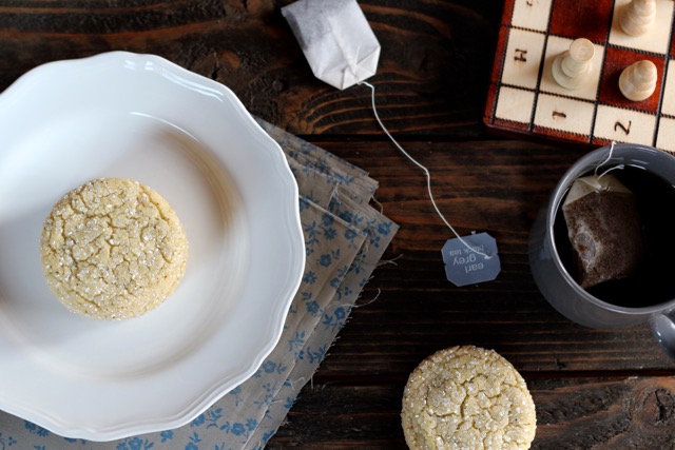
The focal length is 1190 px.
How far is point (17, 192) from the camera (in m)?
0.587
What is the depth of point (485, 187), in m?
0.619
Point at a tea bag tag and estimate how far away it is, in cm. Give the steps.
Location: (470, 259)
Edge pixels: (445, 263), (498, 255)
Span in the image = √((498 - 445)² + (263 - 255)²) = 54 px
Real span ≈ 2.8 cm
Distance from the camera = focal length × real span / span in the image = 1190 × 2.8 / 54 = 61.7 cm
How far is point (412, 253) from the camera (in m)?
0.617
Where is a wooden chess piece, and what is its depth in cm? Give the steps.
Location: (574, 64)
Edge pixels: (561, 85), (589, 40)
Span in the image = √((589 - 561)² + (85 - 40)²) = 53 px
Real span ≈ 2.6 cm
Distance from the camera = focal length × real span / span in the image = 1190 × 2.6 / 53 = 58.4 cm
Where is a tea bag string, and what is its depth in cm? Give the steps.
Location: (419, 165)
Edge pixels: (360, 81), (486, 258)
Span in the image = √((486 - 360)² + (258 - 81)²) = 217 px
Real span ≈ 11.4 cm
Distance from the camera = focal length × real span / span in the image = 1190 × 11.4 / 217 = 62.5 cm
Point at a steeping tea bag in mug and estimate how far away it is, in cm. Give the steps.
Location: (602, 229)
Edge pixels: (596, 175), (609, 279)
Span in the image = √((609 - 596)² + (279 - 175)²) = 105 px
Real span ≈ 5.1 cm
Distance from the camera = focal length × real span / span in the image = 1190 × 5.1 / 105 = 57.8 cm
